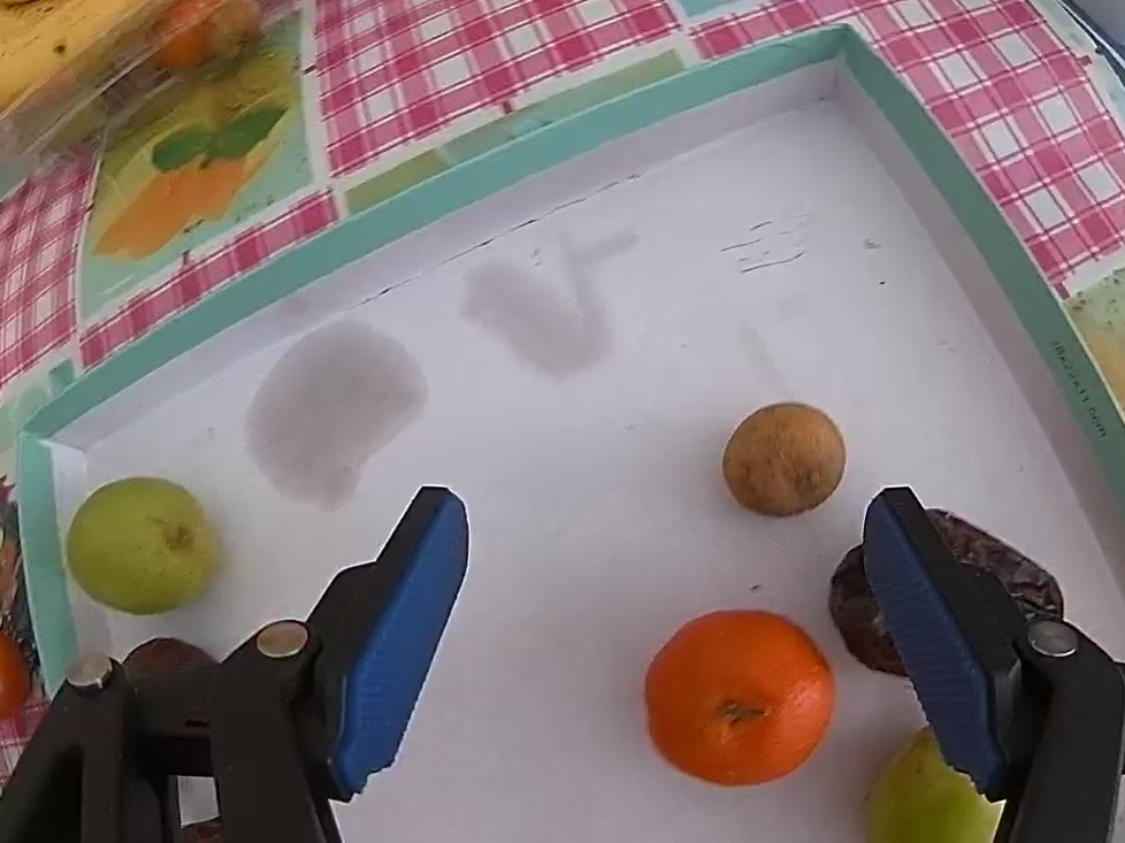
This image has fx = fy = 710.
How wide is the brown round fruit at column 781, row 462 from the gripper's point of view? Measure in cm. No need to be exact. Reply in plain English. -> About 3 cm.
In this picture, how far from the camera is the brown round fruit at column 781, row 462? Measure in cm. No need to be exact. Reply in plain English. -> Roughly 15 cm.
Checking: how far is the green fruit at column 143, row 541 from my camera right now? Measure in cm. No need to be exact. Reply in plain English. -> 14 cm.
